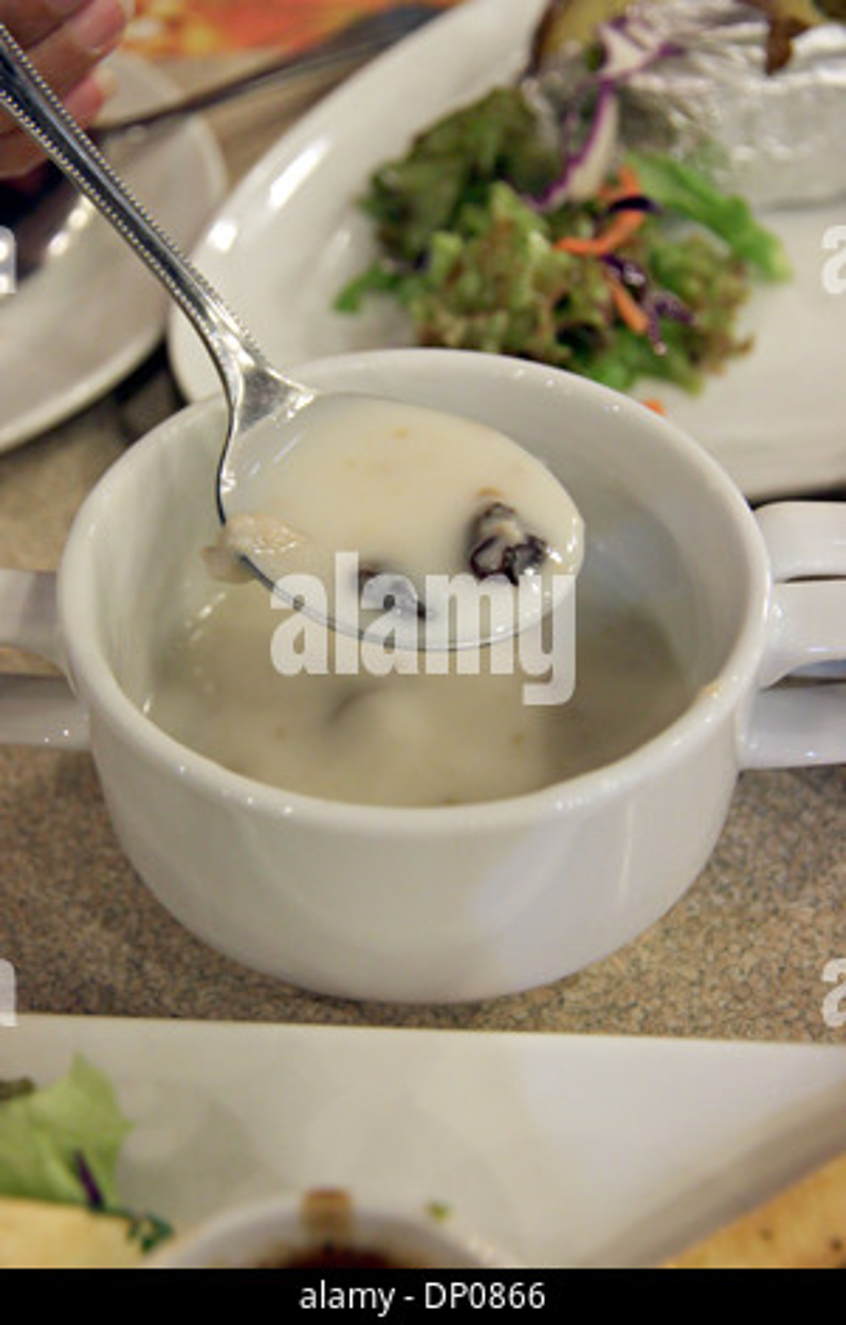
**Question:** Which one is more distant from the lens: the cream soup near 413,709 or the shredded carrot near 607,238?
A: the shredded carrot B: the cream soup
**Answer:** A

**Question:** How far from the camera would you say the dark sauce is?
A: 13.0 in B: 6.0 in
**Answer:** A

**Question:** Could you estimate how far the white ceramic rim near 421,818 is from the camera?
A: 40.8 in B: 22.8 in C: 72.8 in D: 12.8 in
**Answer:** D

